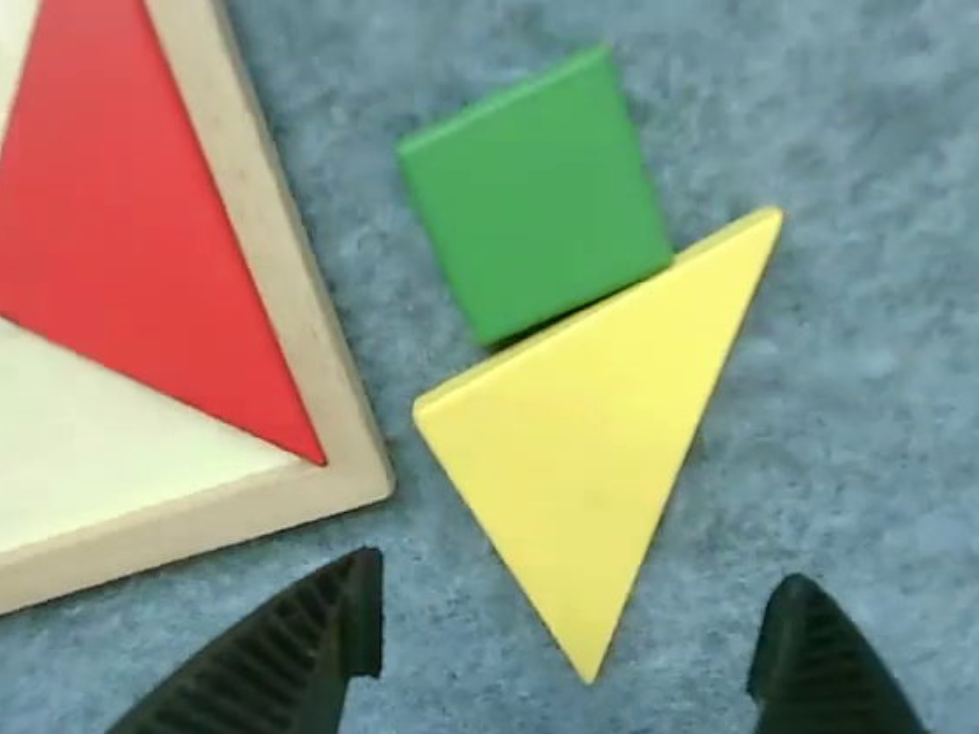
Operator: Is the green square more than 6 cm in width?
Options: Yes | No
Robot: No
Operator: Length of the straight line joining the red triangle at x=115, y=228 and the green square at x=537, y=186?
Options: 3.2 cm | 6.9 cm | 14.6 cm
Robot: 6.9 cm
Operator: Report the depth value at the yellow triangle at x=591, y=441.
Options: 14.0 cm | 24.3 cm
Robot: 14.0 cm
